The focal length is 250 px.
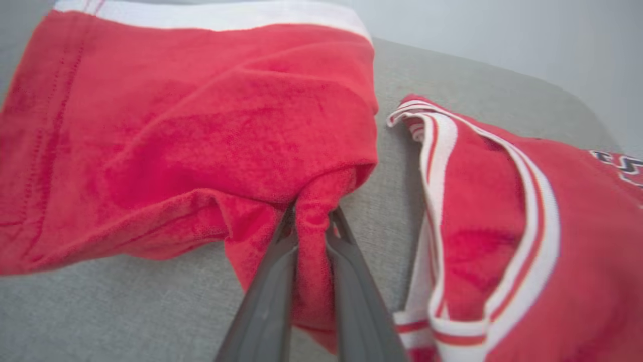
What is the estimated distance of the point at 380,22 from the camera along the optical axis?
214mm
